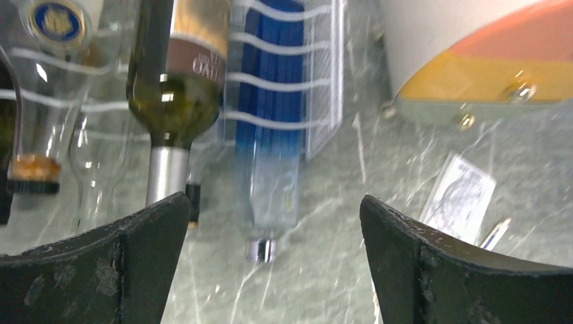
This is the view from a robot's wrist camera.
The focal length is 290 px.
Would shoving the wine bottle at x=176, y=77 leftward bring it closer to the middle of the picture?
no
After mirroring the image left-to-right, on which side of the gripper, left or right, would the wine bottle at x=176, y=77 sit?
right
